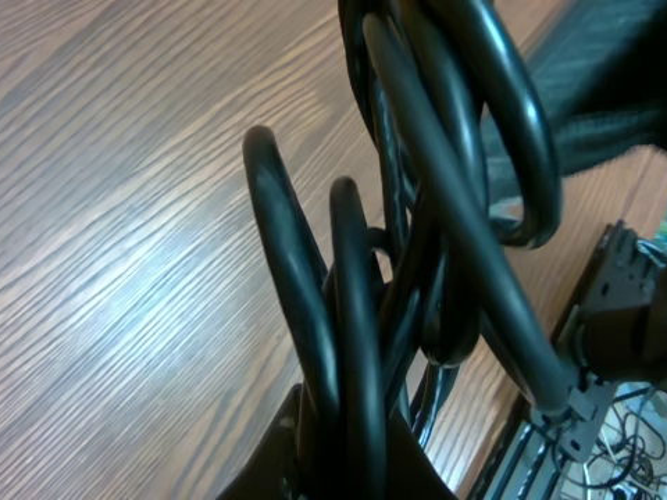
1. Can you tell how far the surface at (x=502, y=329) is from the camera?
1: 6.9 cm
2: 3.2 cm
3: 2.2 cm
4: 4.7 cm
1
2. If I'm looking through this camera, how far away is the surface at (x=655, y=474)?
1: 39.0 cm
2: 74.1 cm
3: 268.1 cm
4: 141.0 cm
4
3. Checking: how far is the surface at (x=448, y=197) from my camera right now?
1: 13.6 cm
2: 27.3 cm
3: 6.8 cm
3
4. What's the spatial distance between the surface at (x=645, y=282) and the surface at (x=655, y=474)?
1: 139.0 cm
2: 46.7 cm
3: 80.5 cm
1
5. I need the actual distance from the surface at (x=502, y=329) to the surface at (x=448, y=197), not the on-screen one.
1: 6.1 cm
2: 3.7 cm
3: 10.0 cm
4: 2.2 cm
4
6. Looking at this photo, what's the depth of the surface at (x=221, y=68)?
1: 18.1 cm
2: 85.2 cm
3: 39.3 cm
3
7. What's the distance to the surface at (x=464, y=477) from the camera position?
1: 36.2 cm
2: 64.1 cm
1
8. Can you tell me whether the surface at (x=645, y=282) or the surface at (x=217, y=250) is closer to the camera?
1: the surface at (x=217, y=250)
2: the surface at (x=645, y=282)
1
